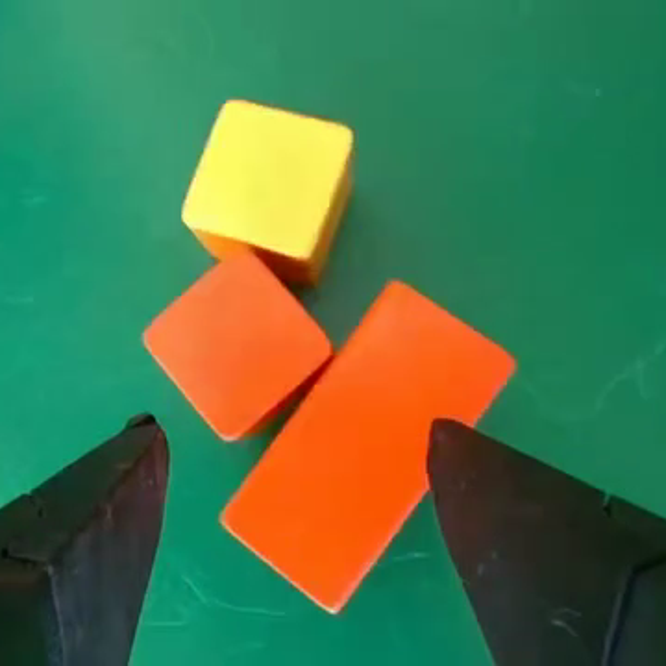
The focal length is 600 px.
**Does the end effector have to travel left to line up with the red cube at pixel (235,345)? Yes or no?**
Yes.

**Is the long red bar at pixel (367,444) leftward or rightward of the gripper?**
Right.

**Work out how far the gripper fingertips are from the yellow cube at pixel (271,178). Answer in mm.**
Approximately 52mm.

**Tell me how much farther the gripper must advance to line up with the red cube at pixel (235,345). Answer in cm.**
Approximately 1.5cm.

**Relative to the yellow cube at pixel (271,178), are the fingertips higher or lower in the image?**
Lower.

